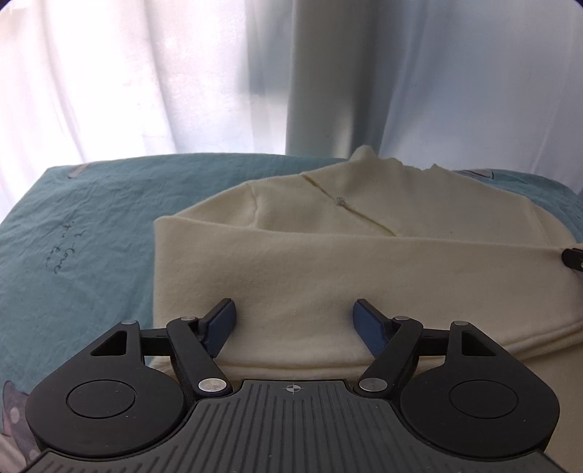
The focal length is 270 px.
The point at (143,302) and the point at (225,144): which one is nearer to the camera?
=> Pretty sure it's the point at (143,302).
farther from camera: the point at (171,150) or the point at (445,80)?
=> The point at (171,150), I'd say.
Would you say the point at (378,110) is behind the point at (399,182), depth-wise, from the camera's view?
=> yes
